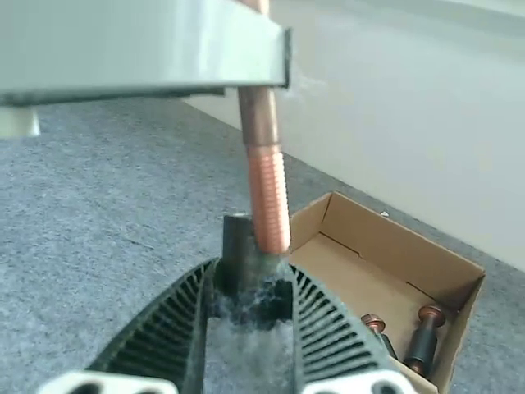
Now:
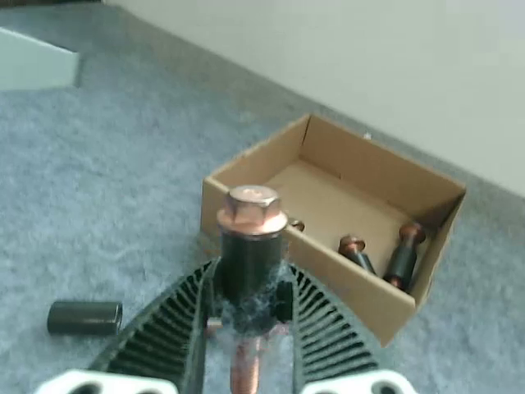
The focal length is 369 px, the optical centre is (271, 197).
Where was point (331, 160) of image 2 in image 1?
[351, 237]
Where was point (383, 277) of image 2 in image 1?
[403, 361]
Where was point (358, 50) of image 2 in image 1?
[376, 134]
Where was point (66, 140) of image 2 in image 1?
[104, 209]
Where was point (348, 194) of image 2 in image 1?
[367, 271]
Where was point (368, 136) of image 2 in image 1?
[385, 213]
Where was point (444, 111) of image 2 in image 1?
[459, 193]
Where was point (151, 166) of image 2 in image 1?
[180, 236]
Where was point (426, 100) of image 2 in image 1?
[442, 183]
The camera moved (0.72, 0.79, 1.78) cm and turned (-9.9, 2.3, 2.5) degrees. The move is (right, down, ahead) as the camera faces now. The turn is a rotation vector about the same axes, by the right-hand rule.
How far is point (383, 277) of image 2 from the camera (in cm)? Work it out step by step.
Same point in image 1: (403, 361)
Lens distortion: small
With the camera's turn undone = (403, 361) rotated by (9.9, -2.3, -2.5) degrees = (385, 283)
Shift in y = 283 - 277 = 6 px, too small to triangulate
Estimated depth: about 26.7 cm
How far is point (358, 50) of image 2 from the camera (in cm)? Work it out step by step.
Same point in image 1: (376, 134)
Lens distortion: small
With the camera's turn undone = (376, 134) rotated by (9.9, -2.3, -2.5) degrees = (360, 62)
Shift in y = 62 - 50 = 12 px
Pixels from centre = 62 - 197 = -135 px
Depth = (focal length * move down - pixels from centre * move ahead) / shift = (369 * 0.79 - (-135) * 1.78) / 12 = (291.51 - (-240.3)) / 12 = 531.81 / 12 = 44.3 cm
